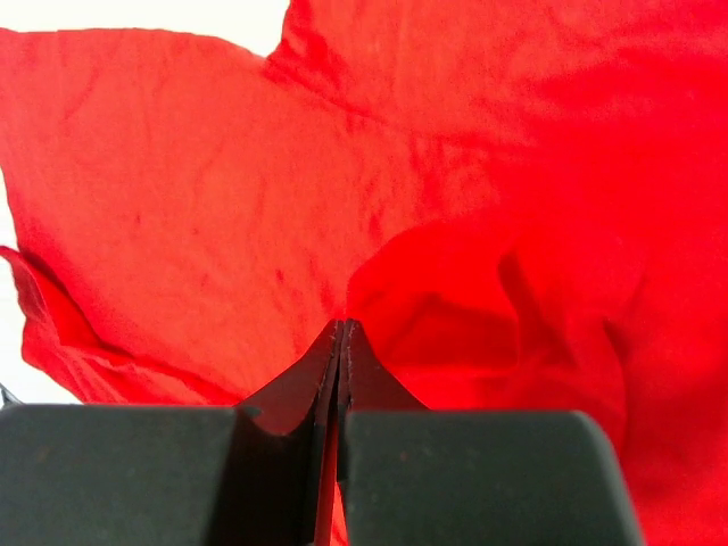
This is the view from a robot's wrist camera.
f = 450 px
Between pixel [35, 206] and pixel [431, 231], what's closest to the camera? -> Pixel [431, 231].
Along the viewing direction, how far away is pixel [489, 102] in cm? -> 16.8 centimetres.
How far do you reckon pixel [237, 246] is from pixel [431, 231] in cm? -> 12.7 centimetres.
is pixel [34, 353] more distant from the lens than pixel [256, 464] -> Yes.
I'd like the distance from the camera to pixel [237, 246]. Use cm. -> 26.7 centimetres.
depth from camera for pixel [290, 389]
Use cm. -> 8.6 centimetres.
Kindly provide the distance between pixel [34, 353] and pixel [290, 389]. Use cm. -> 52.2 centimetres.
